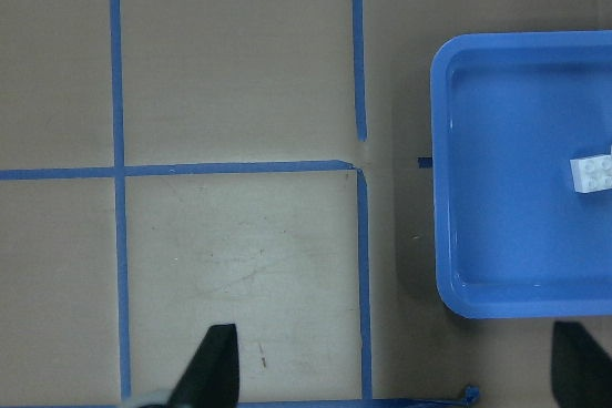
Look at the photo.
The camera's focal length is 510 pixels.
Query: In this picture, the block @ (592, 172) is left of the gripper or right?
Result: right
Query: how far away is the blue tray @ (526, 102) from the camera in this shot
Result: about 0.508 metres
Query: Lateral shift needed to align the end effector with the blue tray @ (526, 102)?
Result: right: 0.151 metres
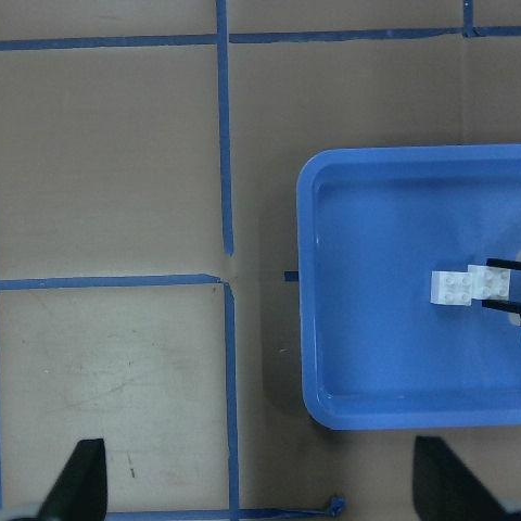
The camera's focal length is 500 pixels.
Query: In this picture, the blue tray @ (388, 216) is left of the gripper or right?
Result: right
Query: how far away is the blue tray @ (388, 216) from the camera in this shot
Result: about 0.503 metres
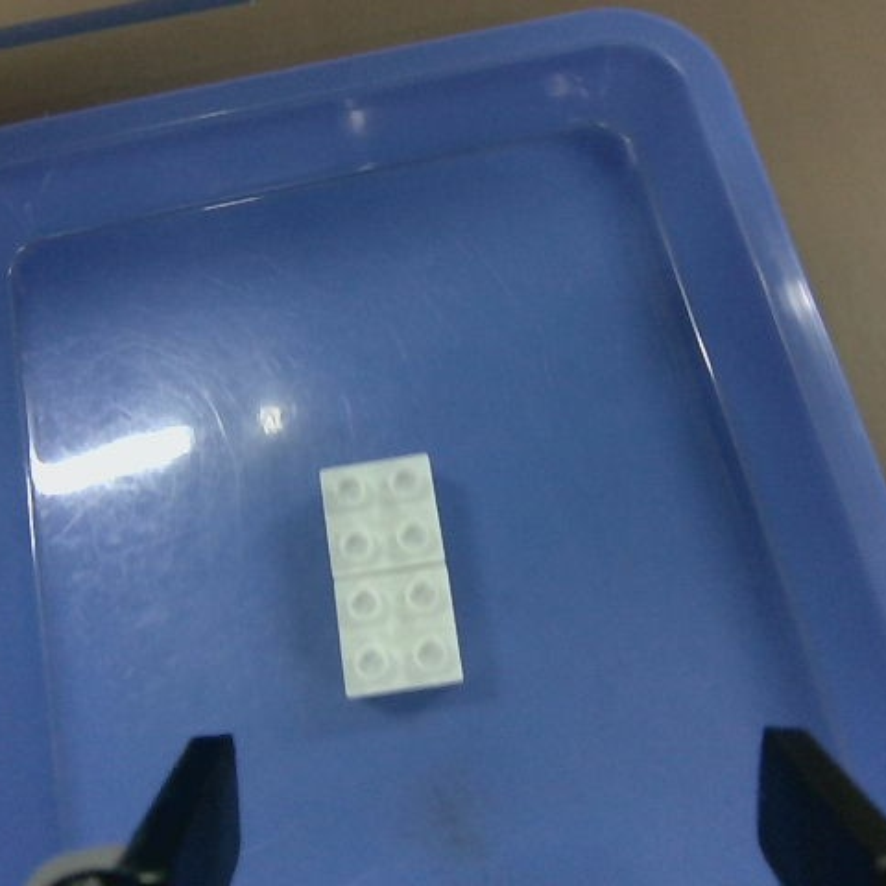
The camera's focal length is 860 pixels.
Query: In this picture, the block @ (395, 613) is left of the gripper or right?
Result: left
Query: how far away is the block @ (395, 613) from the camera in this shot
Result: about 0.233 metres
